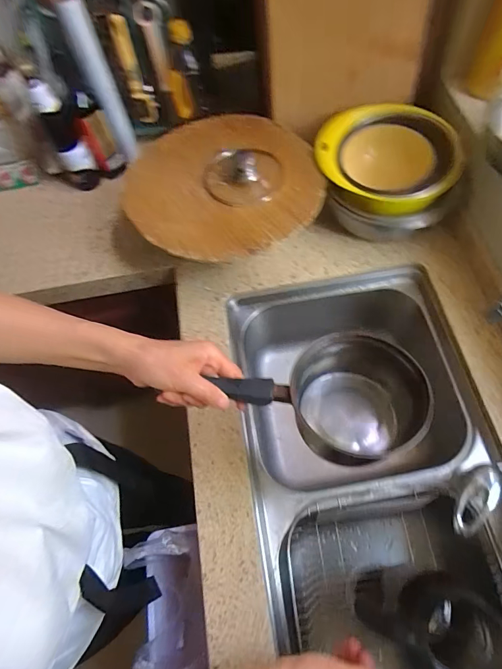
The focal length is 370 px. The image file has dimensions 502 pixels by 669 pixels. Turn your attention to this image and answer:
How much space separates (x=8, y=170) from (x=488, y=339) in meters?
1.099

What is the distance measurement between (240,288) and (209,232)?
127 mm

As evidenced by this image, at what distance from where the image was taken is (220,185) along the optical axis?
70.2cm

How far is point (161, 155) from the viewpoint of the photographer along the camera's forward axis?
0.786m

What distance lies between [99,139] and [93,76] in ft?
0.364

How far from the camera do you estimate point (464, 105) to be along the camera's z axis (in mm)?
729

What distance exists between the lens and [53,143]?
0.825 metres

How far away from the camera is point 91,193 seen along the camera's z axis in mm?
911

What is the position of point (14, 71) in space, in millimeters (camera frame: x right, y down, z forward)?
(-420, -468, 740)

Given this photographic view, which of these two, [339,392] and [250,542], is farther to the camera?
[250,542]

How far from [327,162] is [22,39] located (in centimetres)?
67.6

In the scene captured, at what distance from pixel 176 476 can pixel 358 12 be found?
1.044m

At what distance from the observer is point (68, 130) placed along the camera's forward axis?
2.671ft

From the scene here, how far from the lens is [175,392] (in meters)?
0.397

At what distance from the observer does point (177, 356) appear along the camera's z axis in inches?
15.60

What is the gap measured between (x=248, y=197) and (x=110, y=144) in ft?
1.287

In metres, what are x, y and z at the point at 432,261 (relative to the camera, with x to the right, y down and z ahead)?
(0.366, -0.144, 0.735)

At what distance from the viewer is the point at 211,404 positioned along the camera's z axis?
403 mm

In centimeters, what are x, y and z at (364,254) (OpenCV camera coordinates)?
(23.6, -16.0, 75.9)

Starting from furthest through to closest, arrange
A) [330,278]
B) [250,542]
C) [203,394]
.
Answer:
1. [330,278]
2. [250,542]
3. [203,394]

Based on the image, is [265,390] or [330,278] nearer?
[265,390]

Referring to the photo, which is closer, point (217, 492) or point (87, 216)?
point (217, 492)

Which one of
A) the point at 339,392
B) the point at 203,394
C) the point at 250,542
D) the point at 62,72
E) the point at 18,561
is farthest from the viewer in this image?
the point at 62,72
